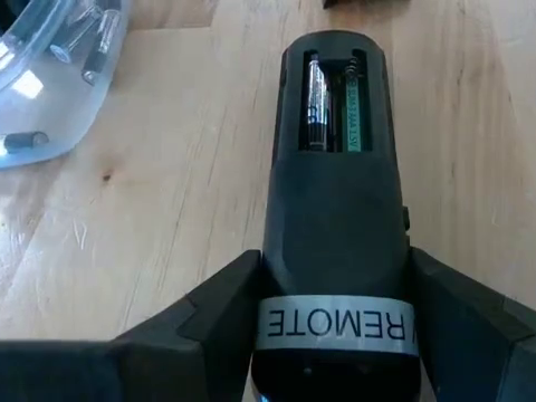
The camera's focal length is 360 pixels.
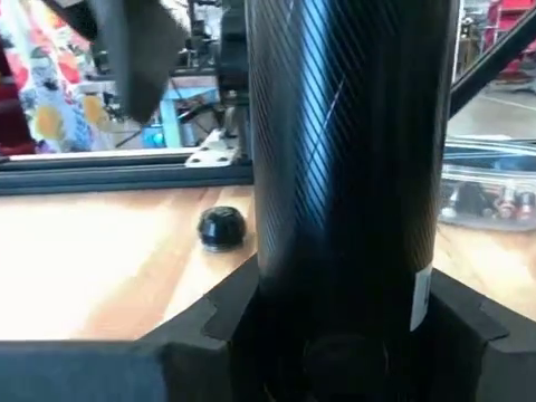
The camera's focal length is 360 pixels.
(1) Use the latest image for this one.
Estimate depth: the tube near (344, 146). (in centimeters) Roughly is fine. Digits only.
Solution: 6
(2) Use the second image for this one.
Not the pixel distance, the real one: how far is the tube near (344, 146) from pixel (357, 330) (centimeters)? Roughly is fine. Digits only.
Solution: 3
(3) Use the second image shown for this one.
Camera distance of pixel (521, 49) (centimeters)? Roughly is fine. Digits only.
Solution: 33
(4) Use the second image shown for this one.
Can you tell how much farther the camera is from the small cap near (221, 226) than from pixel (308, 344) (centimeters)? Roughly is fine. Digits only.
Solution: 20
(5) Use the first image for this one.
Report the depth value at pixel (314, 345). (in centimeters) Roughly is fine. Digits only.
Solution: 8
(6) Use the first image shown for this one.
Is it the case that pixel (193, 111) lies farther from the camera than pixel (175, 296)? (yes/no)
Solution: Yes.
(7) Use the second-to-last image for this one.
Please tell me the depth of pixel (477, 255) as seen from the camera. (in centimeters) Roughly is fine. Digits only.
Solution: 11
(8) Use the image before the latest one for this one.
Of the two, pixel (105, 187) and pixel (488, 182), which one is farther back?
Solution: pixel (105, 187)
